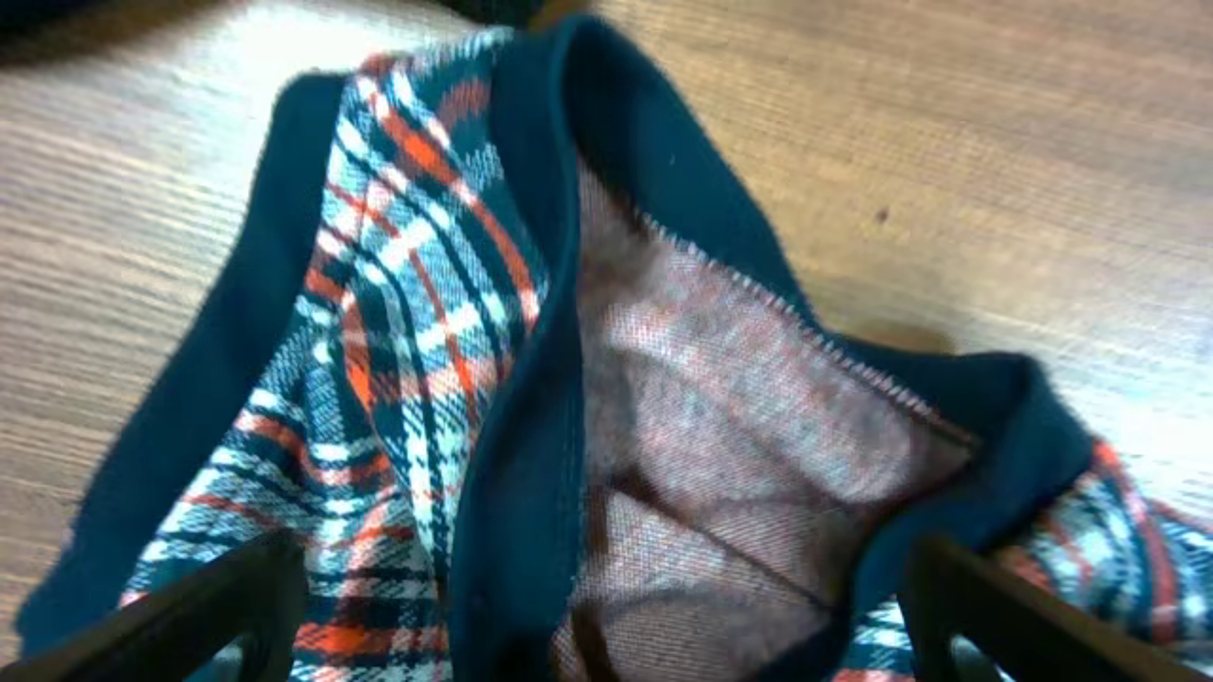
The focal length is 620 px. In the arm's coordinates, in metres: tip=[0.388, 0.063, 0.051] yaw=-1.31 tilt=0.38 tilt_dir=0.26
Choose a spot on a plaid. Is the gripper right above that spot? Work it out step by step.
Plaid: pixel (338, 461)
Where the gripper would land: (603, 460)
Offset right in the image ≈ -0.064 m
Offset up in the image ≈ 0.000 m
Image right, in the arm's axes = (cos(yaw), sin(yaw)) = (cos(-1.31), sin(-1.31)) = (0.258, -0.966)
Image up, in the arm's axes = (-sin(yaw), cos(yaw)) = (0.966, 0.258)
Move = offset right · image right + offset up · image up = -0.064 · (0.258, -0.966) + 0.000 · (0.966, 0.258) = (-0.017, 0.062) m
Goal = tip + move = (0.388, 0.063) + (-0.017, 0.062) = (0.371, 0.125) m
Distance to move = √((-0.017)² + 0.062²) = 0.064 m
Lined up (within 0.02 m)? 0.064 ≥ 0.02, so no
